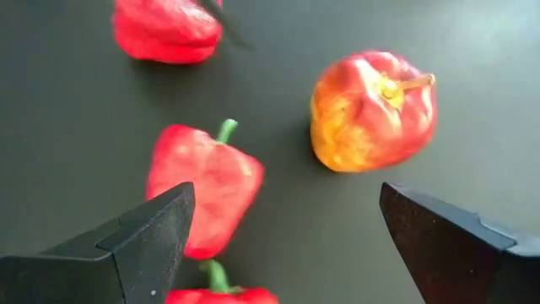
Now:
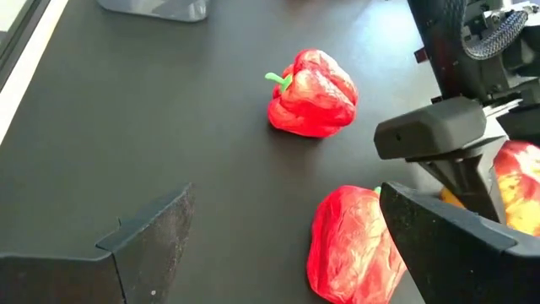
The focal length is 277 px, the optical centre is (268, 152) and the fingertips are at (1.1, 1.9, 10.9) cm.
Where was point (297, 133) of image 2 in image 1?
[162, 61]
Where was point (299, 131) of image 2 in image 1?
[162, 58]
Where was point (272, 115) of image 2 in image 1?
[121, 42]
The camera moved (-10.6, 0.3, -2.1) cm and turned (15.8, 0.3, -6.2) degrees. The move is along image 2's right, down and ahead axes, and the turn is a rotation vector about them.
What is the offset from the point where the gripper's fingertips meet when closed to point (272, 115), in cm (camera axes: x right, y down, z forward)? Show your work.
Match in image 1: (121, 42)
Lens distortion: small
Corrected for the turn = (121, 42) rotated by (-15.8, -0.3, 6.2) degrees = (138, 109)
Disparity in x = 138 − 272 = -134 px
Pixels from centre = 138 − 268 = -130 px
Depth = (focal length × move right − pixels from centre × move ahead) / disparity = (277 × (-10.6) − (-130) × (-2.1)) / (-134) = (-2936.2 − 273) / (-134) = -3209.2 / (-134) = 23.9 cm
Right of the camera = (x − centre x) × depth / focal length = (272 − 268) × 23.9 / 277 = 0.3 cm
Down from the camera = (y − centre y) × depth / focal length = (115 − 152) × 23.9 / 277 = -3.2 cm
From the fingertips = (right, down, depth) − fingertips = (0.3, -3.2, 23.9) − (1.1, 1.9, 10.9) = (-0.8, -5.1, 13.0) cm
Would closing now pinch that exact spot? no
